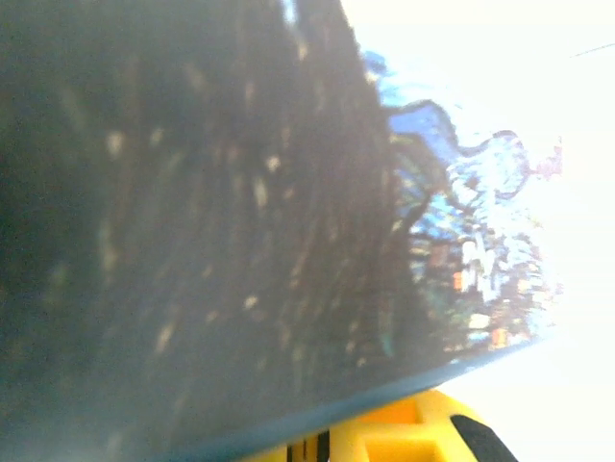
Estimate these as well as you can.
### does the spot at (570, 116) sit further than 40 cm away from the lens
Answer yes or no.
yes

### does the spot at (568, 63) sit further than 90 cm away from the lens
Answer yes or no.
no

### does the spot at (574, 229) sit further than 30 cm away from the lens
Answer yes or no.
yes

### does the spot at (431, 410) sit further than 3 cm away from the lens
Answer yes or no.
yes

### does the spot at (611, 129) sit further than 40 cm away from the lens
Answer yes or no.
yes

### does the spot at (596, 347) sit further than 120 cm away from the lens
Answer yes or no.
no

